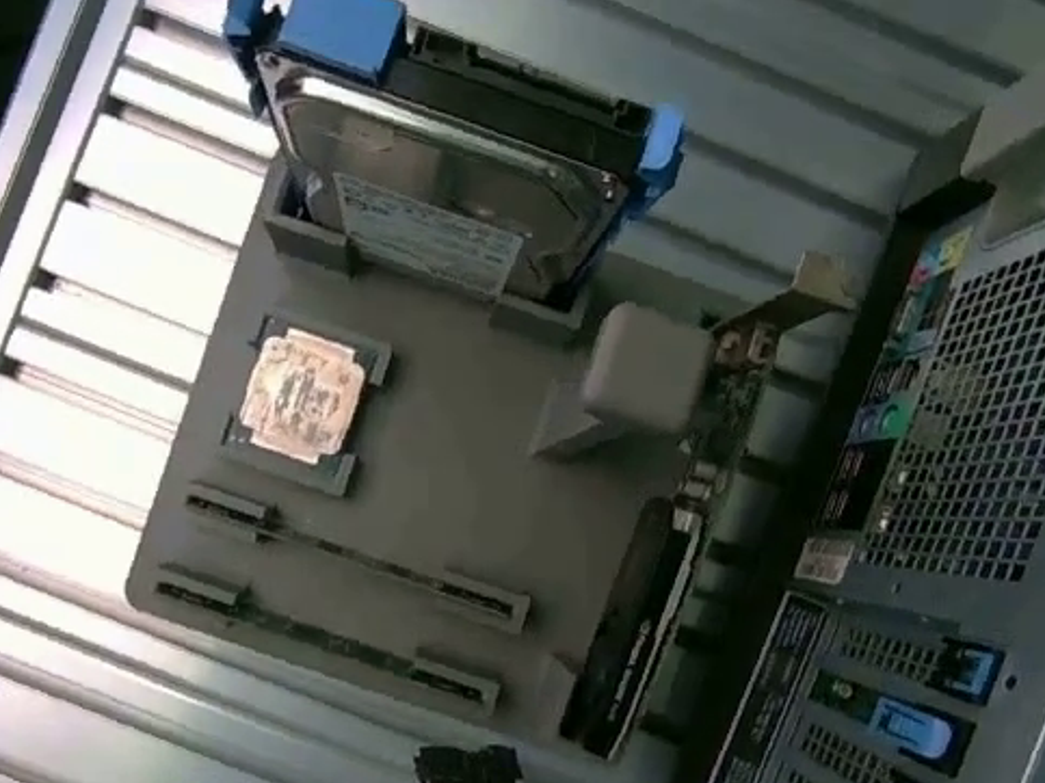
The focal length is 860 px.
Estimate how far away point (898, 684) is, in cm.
25.9
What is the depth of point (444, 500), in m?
0.35
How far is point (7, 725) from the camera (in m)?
0.36
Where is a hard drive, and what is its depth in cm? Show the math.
Position in the image: (468, 171)
Edges: (252, 79), (621, 224)
Apparent size = √((621 − 252)² + (224 − 79)²) = 396 px
True size ≈ 10.7 cm
Distance from the camera = focal length × true size / apparent size = 860 × 10.7 / 396 = 23.2 cm
